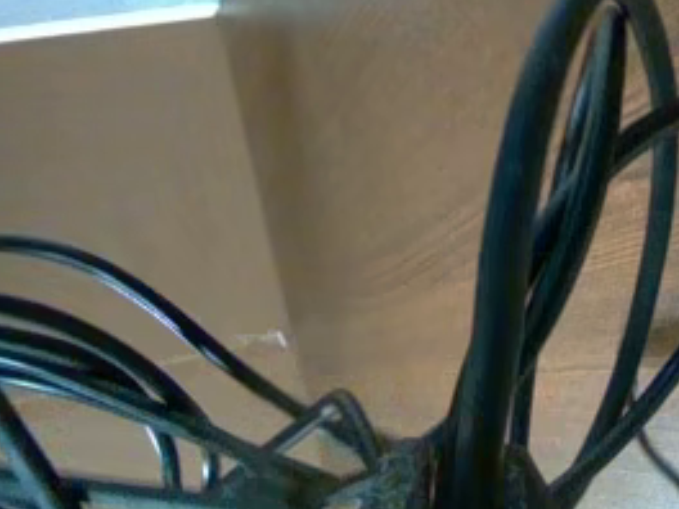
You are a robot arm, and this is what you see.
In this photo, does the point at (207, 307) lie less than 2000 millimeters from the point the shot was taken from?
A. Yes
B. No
A.
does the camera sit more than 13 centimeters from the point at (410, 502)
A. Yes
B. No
B.
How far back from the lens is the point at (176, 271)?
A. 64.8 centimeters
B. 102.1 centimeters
B.
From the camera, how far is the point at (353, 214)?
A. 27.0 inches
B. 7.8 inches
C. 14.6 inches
A.
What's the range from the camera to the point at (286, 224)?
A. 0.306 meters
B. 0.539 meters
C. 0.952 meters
C.
